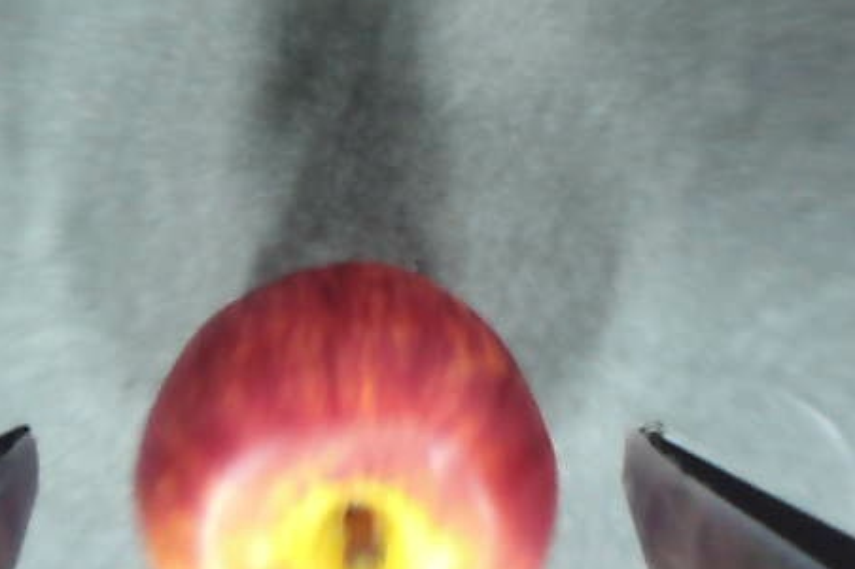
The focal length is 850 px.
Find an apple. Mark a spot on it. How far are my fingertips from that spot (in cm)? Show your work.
Where the fingertips would meet: pixel (341, 448), depth ≈ 13.4 cm
Apple: pixel (347, 477), depth ≈ 12.2 cm
Ahead = object depth - fingertip depth = 12.2 - 13.4 = -1.2 cm
Right of the fingertips ≈ 0.1 cm
Down from the fingertips ≈ 0.2 cm
Distance = sqrt(ahead^2 + right^2 + down^2) = sqrt((-1.2)^2 + 0.1^2 + 0.2^2) = 1.2 cm
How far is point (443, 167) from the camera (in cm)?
18.7
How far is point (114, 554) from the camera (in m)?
0.211
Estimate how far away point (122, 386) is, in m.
0.203
